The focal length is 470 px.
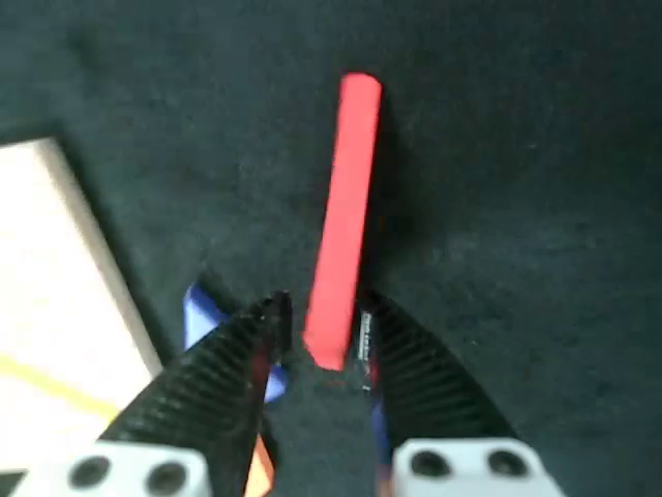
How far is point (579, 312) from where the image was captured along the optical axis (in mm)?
146

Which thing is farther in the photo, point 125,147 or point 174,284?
point 174,284

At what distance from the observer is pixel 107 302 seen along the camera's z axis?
148 millimetres

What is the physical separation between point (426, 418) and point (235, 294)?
81 millimetres

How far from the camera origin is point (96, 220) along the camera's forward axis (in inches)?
5.49

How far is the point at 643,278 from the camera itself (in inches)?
5.47

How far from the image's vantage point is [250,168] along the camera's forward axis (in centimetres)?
12.9

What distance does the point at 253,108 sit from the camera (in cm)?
12.1

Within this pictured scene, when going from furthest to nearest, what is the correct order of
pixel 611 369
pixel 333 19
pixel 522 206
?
pixel 611 369, pixel 522 206, pixel 333 19

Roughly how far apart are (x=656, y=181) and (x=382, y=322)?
8.2 cm

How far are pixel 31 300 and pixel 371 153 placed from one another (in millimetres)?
119

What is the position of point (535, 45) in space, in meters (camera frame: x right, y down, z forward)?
(0.049, -0.046, 0.111)

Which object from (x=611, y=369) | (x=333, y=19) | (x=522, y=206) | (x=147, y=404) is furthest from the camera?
(x=611, y=369)

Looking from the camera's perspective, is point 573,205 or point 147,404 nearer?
point 147,404

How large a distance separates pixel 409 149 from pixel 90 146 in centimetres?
8.6

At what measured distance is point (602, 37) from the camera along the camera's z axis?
0.109m

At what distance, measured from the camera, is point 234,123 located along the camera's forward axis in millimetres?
123

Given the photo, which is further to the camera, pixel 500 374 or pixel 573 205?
pixel 500 374

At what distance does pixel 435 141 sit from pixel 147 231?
0.087 m

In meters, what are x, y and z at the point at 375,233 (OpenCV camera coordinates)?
(0.015, -0.002, 0.136)

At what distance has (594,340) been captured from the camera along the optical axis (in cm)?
15.0

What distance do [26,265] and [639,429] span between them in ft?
0.704

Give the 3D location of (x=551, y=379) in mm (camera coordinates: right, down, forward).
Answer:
(76, 46, 159)
